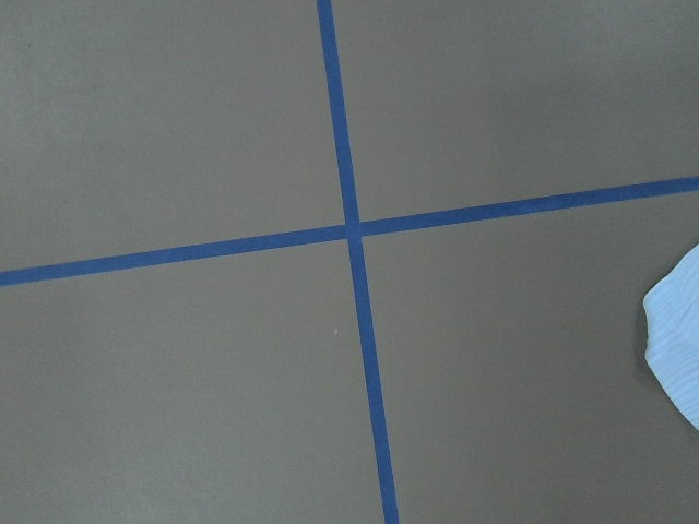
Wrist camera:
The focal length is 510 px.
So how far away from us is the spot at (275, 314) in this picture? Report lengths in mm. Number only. 351
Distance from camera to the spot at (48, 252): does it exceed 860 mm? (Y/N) N
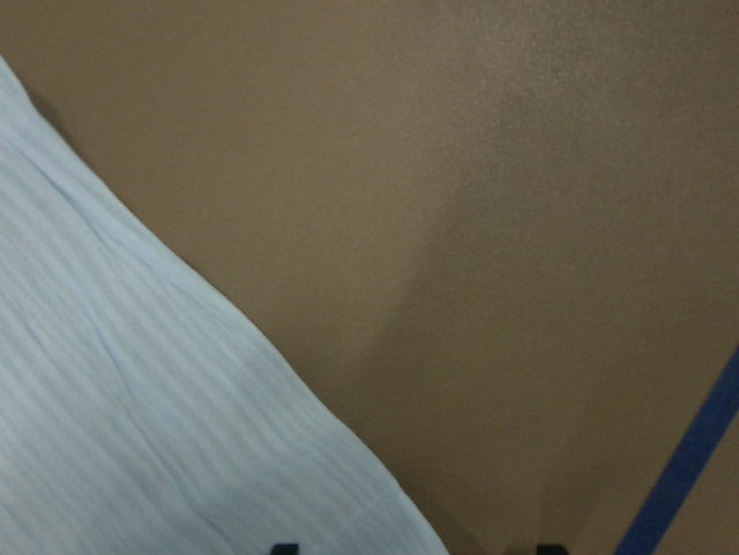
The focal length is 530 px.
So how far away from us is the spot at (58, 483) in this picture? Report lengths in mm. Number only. 155
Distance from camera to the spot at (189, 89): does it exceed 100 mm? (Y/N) Y
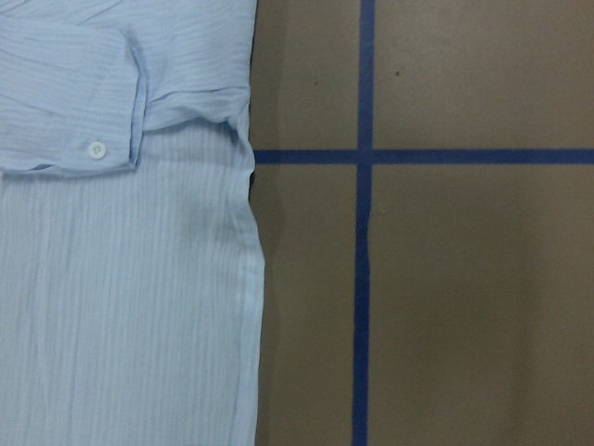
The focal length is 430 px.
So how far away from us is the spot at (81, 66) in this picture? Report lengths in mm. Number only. 317
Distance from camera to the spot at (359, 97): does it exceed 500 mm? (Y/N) N
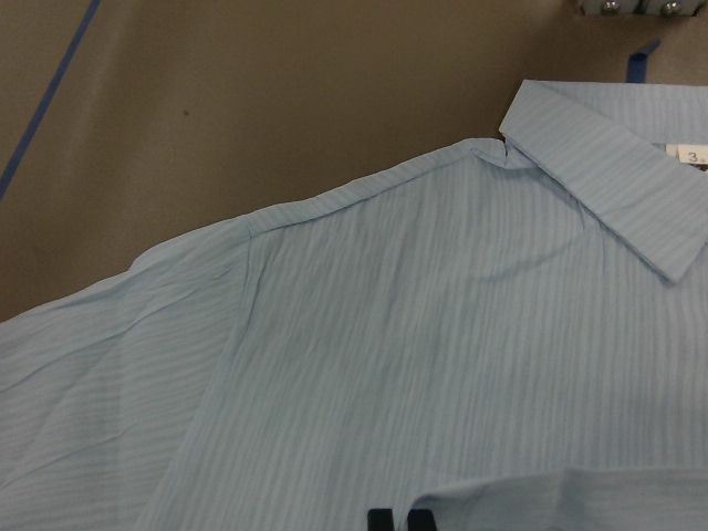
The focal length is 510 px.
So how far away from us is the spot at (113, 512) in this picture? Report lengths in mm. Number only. 252
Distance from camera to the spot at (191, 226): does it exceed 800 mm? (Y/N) N
